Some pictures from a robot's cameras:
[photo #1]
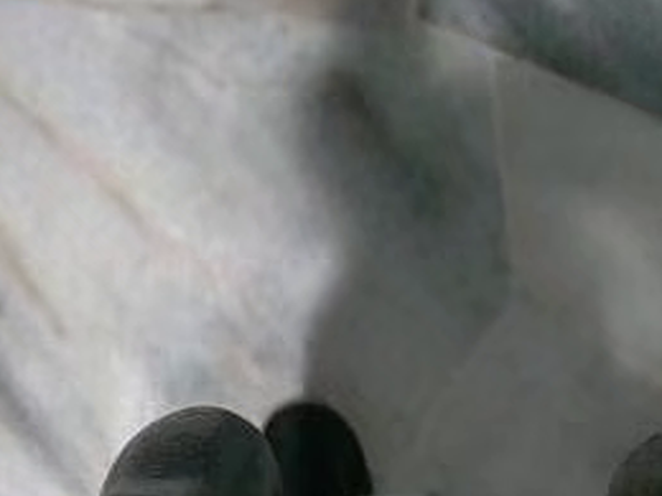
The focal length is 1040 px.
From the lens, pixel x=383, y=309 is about 651mm away.
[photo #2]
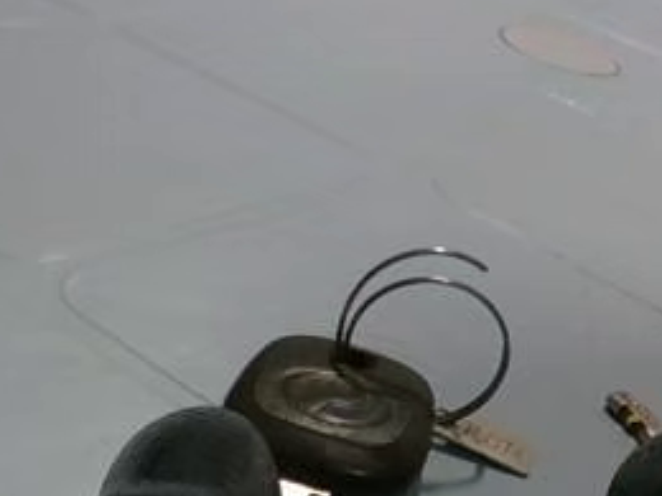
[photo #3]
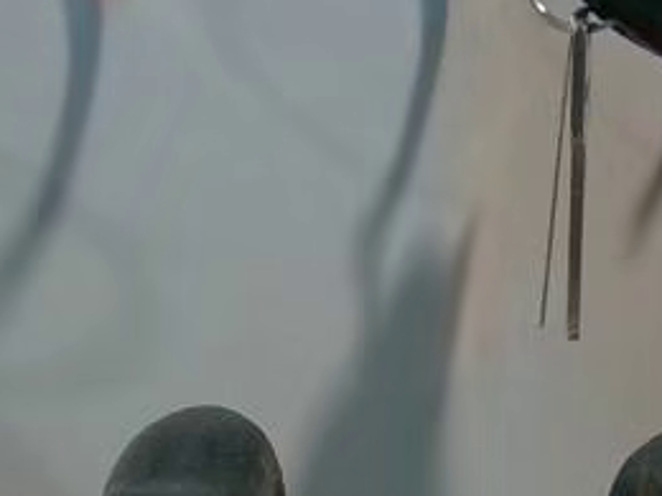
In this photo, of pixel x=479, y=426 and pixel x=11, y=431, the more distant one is pixel x=479, y=426.
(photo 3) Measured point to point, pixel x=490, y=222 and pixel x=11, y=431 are 95mm apart.
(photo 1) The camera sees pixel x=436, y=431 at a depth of 644mm.
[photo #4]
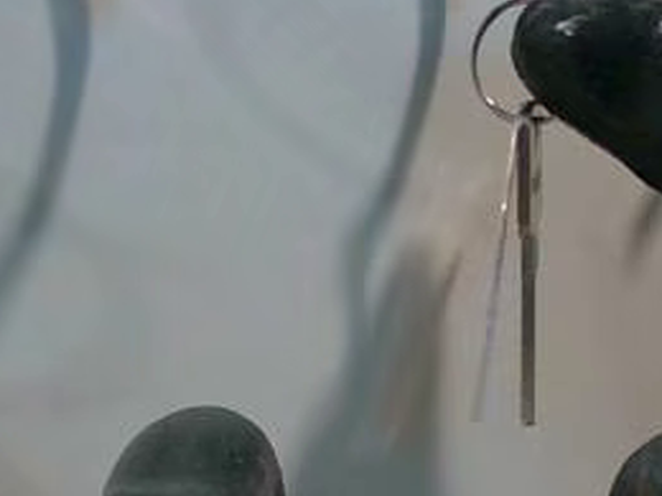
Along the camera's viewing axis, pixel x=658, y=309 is 213mm out.
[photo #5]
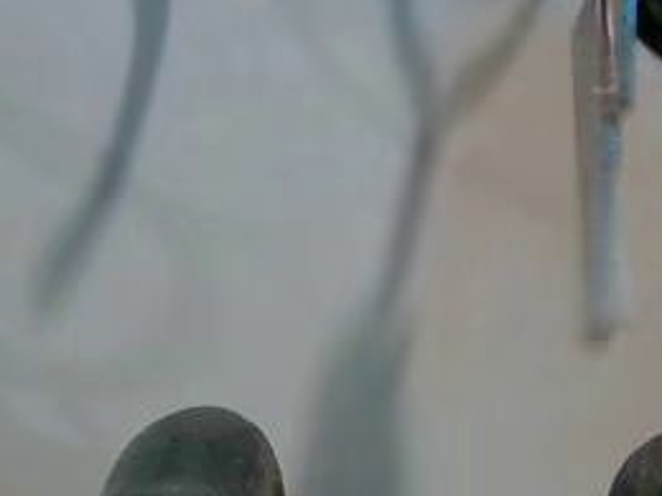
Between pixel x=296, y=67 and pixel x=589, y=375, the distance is 85mm.
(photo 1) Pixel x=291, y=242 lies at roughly 654mm from the camera.
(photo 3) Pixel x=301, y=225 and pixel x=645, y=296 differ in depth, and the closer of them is pixel x=301, y=225.
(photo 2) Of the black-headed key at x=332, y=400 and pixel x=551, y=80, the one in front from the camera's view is the black-headed key at x=332, y=400.
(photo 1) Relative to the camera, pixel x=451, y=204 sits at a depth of 660mm.
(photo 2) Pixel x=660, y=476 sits 92mm from the camera.
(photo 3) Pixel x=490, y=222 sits 200mm from the camera.
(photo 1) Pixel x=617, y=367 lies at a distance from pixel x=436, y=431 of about 123mm.
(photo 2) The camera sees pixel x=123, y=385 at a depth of 174mm.
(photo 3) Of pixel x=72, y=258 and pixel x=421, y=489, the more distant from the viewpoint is pixel x=421, y=489.
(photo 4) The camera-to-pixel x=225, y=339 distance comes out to 179mm.
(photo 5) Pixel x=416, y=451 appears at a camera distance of 192mm.
